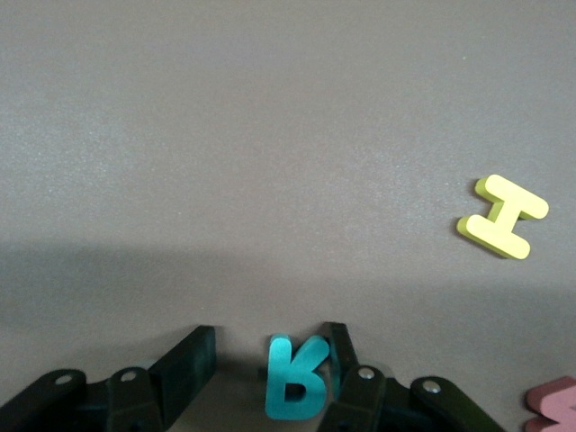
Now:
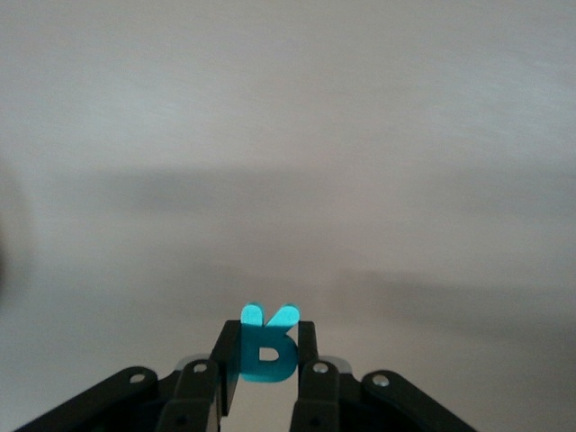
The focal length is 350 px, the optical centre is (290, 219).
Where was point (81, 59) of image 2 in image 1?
out of view
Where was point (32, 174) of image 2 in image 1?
out of view
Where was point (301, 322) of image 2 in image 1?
on the gripper
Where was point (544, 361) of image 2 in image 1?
[241, 323]
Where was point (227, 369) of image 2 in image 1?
on the gripper
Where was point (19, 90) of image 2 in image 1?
out of view
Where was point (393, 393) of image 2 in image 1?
on the gripper
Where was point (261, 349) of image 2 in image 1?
moved
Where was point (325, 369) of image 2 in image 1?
on the gripper
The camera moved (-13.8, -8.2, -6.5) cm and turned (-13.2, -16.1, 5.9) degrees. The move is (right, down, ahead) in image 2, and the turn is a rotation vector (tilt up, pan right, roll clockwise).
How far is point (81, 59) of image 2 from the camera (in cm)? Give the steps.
Same point in image 1: out of view, so can't triangulate
Estimated depth ≈ 24.2 cm
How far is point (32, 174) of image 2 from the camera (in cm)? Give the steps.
Same point in image 1: out of view, so can't triangulate
Estimated depth ≈ 26.9 cm
